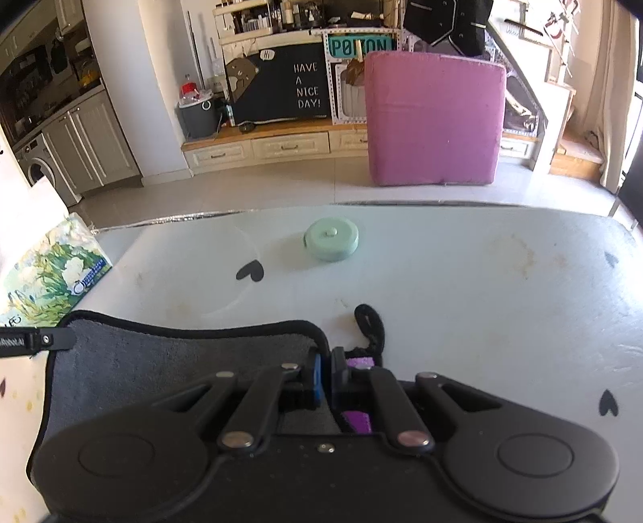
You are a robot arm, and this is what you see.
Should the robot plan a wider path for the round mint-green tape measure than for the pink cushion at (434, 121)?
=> No.
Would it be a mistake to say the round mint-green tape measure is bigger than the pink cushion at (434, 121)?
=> Yes.
